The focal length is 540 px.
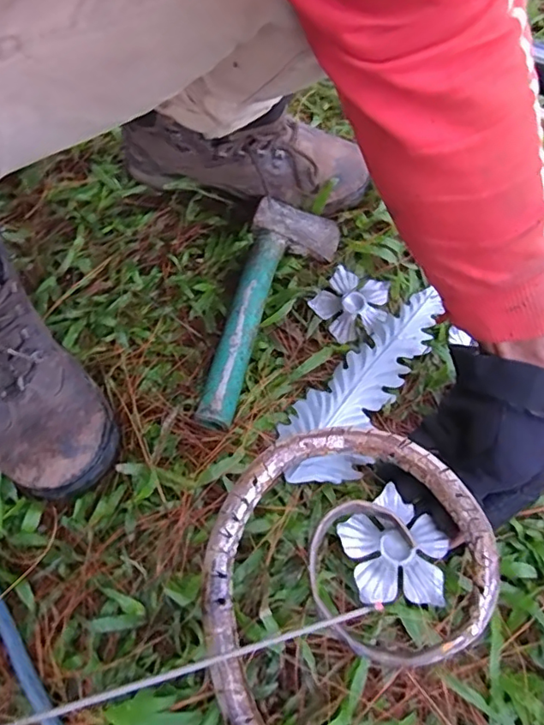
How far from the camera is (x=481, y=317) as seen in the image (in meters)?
0.354

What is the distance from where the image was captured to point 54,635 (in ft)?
1.322

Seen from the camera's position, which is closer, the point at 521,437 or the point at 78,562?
the point at 521,437

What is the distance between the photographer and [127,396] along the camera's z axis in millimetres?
481

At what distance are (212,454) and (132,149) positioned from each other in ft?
1.136

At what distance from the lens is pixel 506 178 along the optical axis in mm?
284

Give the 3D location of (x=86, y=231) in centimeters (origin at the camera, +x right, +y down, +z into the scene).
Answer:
(-20.4, -14.4, 58.9)

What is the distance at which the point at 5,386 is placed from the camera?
1.413 feet

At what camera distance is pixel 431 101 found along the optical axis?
10.35 inches

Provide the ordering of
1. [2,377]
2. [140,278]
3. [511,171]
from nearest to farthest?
[511,171], [2,377], [140,278]

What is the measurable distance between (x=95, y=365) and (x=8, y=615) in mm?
216

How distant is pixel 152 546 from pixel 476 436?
0.263 meters

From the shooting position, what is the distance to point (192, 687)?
1.273ft

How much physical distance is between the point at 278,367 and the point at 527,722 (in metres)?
0.315

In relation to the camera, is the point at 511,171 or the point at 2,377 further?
the point at 2,377

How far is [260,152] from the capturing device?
21.03 inches

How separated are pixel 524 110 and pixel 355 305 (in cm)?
27.3

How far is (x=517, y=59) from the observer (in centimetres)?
25.7

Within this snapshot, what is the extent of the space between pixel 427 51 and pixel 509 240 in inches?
4.60

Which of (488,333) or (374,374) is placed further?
(374,374)

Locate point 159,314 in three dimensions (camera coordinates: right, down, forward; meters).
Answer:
(-0.112, -0.048, 0.538)

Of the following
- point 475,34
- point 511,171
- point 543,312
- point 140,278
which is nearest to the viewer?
point 475,34

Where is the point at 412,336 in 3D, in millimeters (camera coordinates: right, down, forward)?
(131, -25, 504)
